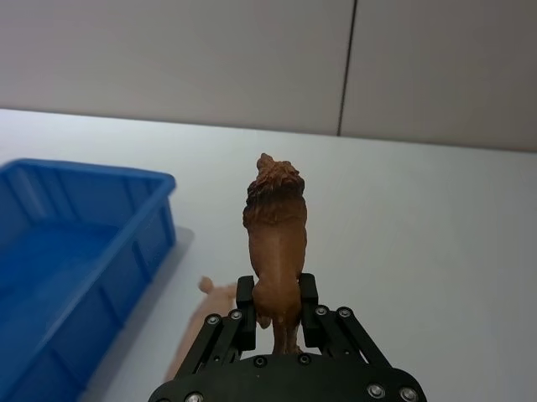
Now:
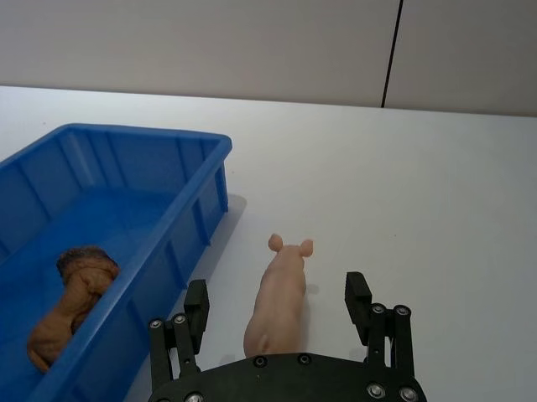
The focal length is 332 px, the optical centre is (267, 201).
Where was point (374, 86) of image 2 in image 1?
[328, 116]
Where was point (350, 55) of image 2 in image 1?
[304, 87]
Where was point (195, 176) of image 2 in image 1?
[134, 218]
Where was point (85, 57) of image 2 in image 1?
[47, 80]
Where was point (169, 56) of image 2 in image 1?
[131, 82]
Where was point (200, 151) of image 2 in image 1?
[146, 189]
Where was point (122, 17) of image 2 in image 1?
[83, 44]
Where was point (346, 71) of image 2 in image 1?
[301, 101]
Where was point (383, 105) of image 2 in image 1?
[338, 133]
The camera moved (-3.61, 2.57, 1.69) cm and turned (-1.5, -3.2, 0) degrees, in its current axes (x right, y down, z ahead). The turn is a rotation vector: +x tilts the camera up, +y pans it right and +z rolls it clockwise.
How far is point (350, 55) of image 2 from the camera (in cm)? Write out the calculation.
Match in image 1: (304, 87)
Lens distortion: small
Without the rotation = (304, 87) rotated by (1.5, 3.2, 0) degrees = (323, 76)
Disparity in x = 323 - 350 = -27 px
Pixels from centre = 323 - 267 = 56 px
Depth = (focal length * move right - pixels from centre * move ahead) / disparity = (332 * (-3.61) - 56 * 1.69) / (-27) = (-1198.52 - 94.64) / (-27) = -1293.16 / (-27) = 47.9 cm
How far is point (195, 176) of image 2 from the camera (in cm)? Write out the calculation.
Match in image 1: (134, 218)
Lens distortion: small
Without the rotation = (134, 218) rotated by (1.5, 3.2, 0) degrees = (155, 209)
Disparity in x = 155 - 195 = -40 px
Pixels from centre = 155 - 267 = -112 px
Depth = (focal length * move right - pixels from centre * move ahead) / disparity = (332 * (-3.61) - (-112) * 1.69) / (-40) = (-1198.52 - (-189.28)) / (-40) = -1009.24 / (-40) = 25.2 cm
